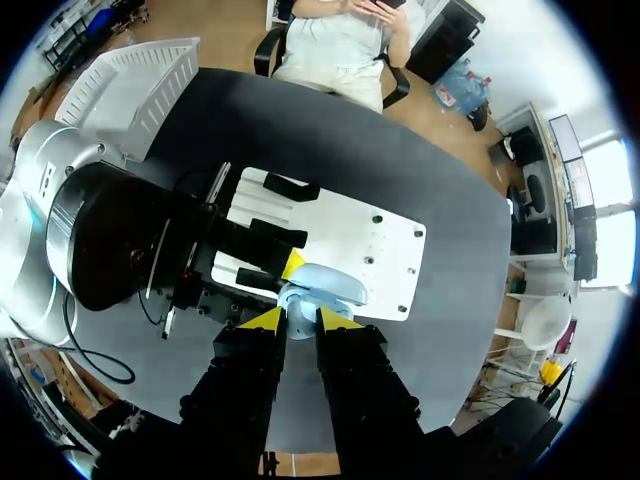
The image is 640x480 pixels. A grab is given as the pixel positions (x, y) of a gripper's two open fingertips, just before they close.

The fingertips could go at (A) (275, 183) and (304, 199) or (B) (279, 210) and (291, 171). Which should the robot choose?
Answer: B

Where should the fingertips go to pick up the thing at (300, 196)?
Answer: [[285, 206], [293, 176]]

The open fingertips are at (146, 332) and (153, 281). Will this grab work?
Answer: Yes

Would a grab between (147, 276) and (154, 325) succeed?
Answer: Yes

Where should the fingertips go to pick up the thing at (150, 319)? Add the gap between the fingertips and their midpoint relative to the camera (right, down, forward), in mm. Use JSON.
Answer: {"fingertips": [[132, 292], [164, 316]], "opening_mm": 51, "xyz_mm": [-179, 79, 176]}

